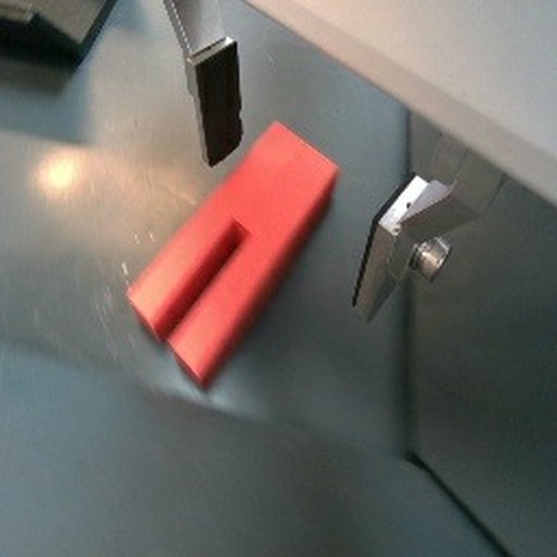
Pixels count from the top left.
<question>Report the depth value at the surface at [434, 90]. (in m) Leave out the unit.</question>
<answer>0.066</answer>
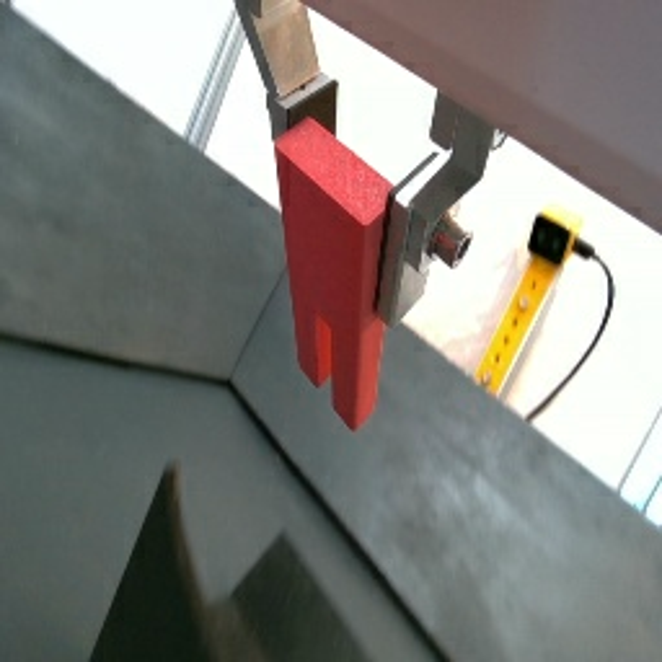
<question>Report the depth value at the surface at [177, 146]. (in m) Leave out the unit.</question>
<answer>0.450</answer>
